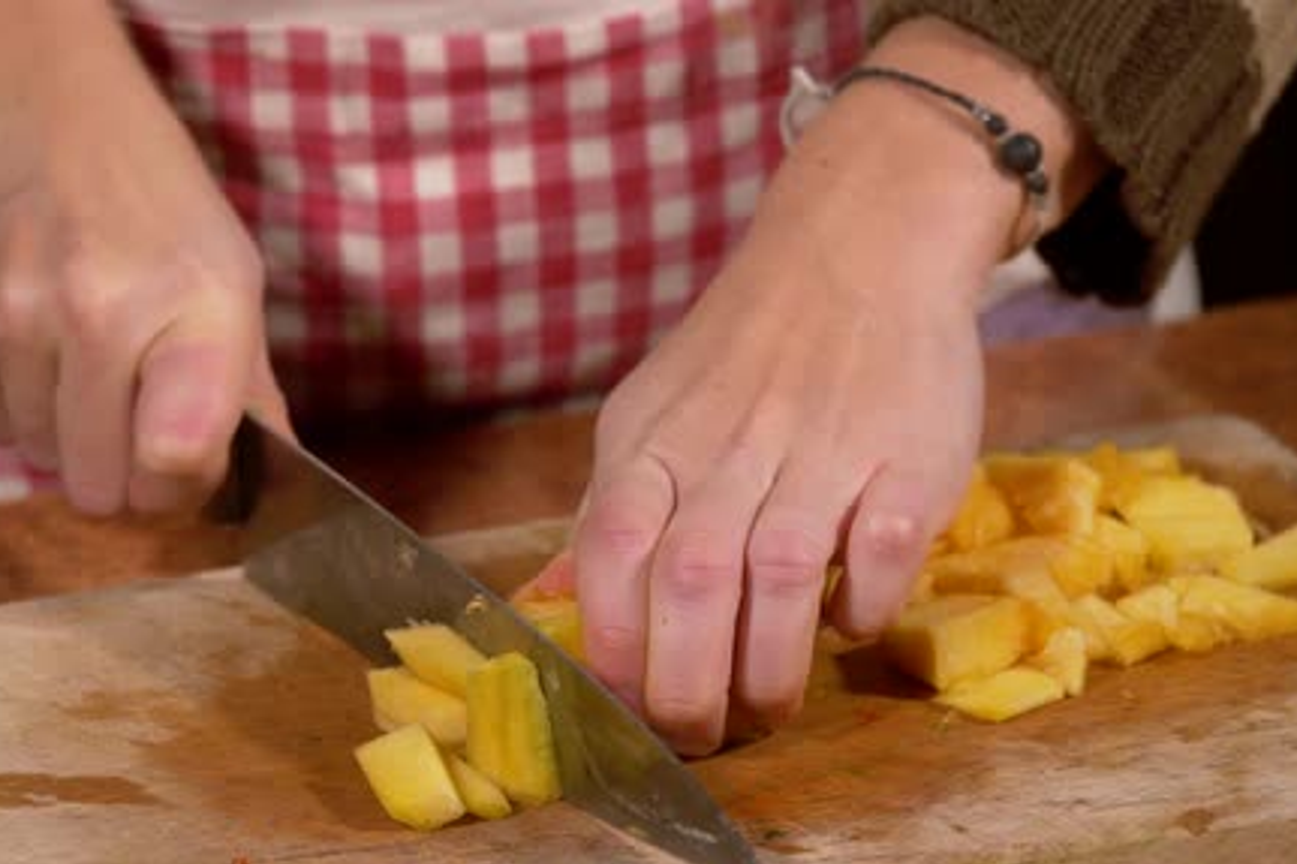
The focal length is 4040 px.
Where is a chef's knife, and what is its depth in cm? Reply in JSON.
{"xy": [425, 585], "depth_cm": 107.2}
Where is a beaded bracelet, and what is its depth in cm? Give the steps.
Pixel: (991, 121)
Edge pixels: (792, 76), (1045, 173)
Size in the image = √((1045 - 792)² + (173 - 76)²) = 271 px
Actual size ≈ 7.5 cm
Distance from the camera = focal length × actual size / size in the image = 4040 × 7.5 / 271 = 111.8 cm
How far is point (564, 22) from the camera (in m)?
1.241
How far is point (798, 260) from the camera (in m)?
1.096
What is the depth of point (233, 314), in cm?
109.1
